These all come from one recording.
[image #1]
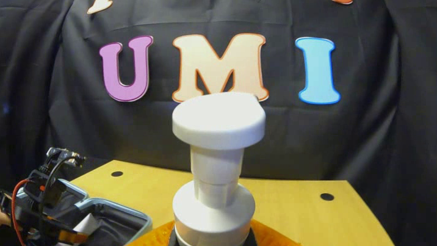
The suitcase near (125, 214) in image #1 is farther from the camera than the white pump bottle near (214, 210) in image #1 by 328 mm.
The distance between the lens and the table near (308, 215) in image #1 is 501 mm.
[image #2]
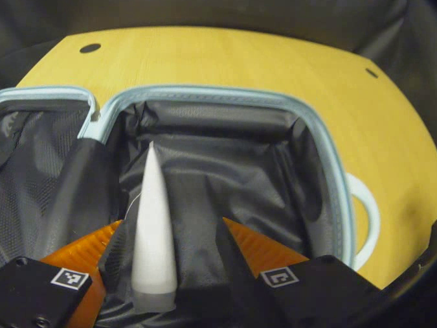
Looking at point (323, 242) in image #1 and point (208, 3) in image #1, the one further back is point (208, 3) in image #1.
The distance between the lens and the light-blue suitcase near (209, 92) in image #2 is 197 mm.
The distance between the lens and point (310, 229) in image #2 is 176 mm.
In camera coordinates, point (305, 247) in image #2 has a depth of 177 mm.
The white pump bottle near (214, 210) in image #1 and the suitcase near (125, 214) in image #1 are 462 mm apart.
